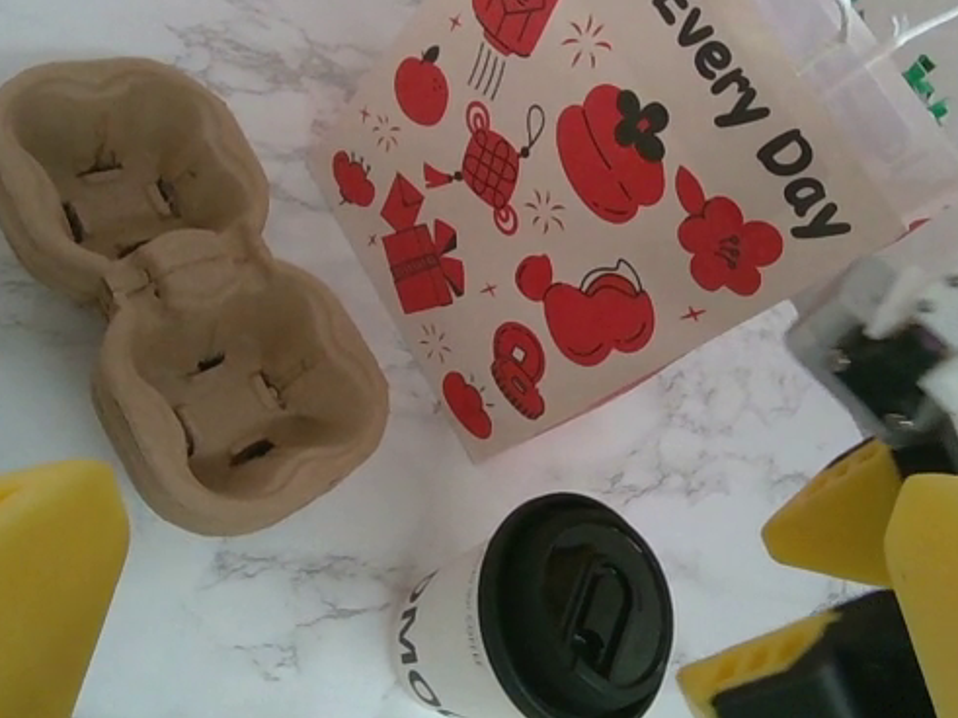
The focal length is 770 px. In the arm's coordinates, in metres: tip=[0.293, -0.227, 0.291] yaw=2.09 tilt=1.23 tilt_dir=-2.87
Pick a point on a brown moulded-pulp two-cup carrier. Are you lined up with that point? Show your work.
Brown moulded-pulp two-cup carrier: at (237, 385)
Where the gripper would land, going straight down: (93, 711)
Gap right in the picture ~ 0.017 m
Gap up in the picture ~ 0.128 m
Picture right, in the arm's axes = (cos(yaw), sin(yaw)) = (cos(2.09), sin(2.09)) = (-0.496, 0.868)
Picture up, in the arm's axes = (-sin(yaw), cos(yaw)) = (-0.868, -0.496)
Move = gap right * picture right + gap up * picture up = 0.017 * (-0.496, 0.868) + 0.128 * (-0.868, -0.496) = (-0.120, -0.049) m
New position = tip + move = (0.293, -0.227) + (-0.120, -0.049) = (0.173, -0.276) m
Distance to move = sqrt((-0.120)**2 + (-0.049)**2) = 0.130 m
Lined up (within 0.02 m)? 0.130 >= 0.02, so no
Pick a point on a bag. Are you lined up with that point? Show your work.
Bag: at (631, 131)
Where the gripper would land, going straight down: (93, 711)
Gap right in the picture ~ 0.109 m
Gap up in the picture ~ 0.197 m
Picture right, in the arm's axes = (cos(yaw), sin(yaw)) = (cos(2.09), sin(2.09)) = (-0.496, 0.868)
Picture up, in the arm's axes = (-sin(yaw), cos(yaw)) = (-0.868, -0.496)
Move = gap right * picture right + gap up * picture up = 0.109 * (-0.496, 0.868) + 0.197 * (-0.868, -0.496) = (-0.225, -0.003) m
New position = tip + move = (0.293, -0.227) + (-0.225, -0.003) = (0.068, -0.230) m
Distance to move = sqrt((-0.225)**2 + (-0.003)**2) = 0.225 m
Lined up (within 0.02 m)? 0.225 >= 0.02, so no
